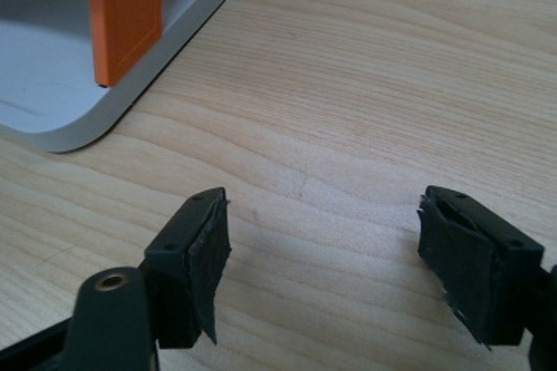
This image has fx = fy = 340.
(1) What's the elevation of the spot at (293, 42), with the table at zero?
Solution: About 0.0 inches.
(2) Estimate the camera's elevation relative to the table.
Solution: About 4.2 inches.
